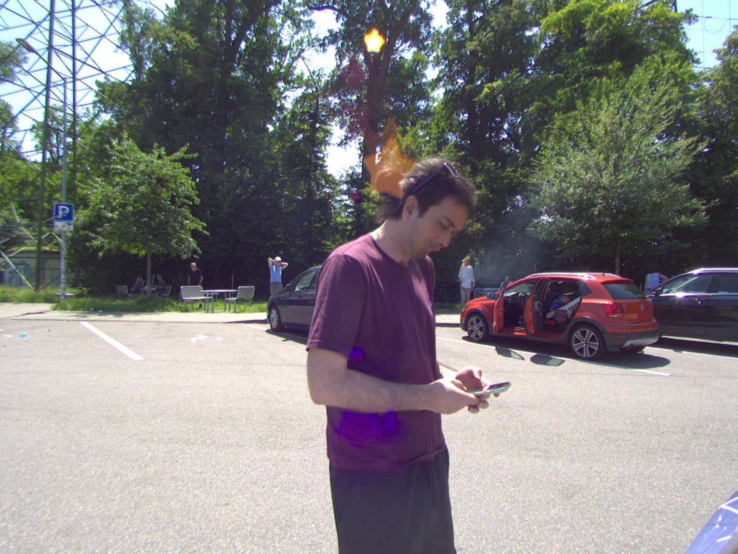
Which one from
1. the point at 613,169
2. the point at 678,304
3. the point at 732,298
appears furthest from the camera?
the point at 613,169

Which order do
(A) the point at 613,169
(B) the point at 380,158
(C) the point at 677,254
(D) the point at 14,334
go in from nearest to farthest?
(B) the point at 380,158
(D) the point at 14,334
(A) the point at 613,169
(C) the point at 677,254

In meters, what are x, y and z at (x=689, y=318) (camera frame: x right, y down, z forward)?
(6.34, 0.78, 9.73)

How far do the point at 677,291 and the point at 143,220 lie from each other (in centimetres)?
1675

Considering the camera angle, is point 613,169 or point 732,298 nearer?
point 732,298

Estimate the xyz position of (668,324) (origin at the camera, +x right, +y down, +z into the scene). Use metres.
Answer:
(6.11, 0.92, 10.00)

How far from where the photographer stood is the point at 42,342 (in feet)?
31.0

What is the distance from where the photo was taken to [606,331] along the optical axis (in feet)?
27.0

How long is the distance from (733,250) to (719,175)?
3072 millimetres

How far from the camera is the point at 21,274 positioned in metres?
36.6

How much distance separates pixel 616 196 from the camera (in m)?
16.5

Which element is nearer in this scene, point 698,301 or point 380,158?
point 380,158

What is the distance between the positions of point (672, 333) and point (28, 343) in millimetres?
13108

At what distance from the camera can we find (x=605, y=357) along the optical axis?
333 inches

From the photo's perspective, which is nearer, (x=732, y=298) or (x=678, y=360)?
(x=678, y=360)

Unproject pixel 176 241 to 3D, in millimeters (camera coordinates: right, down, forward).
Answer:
(-7529, -1328, 18383)

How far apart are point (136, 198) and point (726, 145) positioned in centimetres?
2508

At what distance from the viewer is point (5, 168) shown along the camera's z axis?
50.1 m

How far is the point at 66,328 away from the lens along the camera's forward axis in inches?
458

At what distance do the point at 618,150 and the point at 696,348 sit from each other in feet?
31.8

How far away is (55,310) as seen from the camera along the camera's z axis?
52.5ft

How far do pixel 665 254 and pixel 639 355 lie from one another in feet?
47.6

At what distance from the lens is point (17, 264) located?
37.0 meters
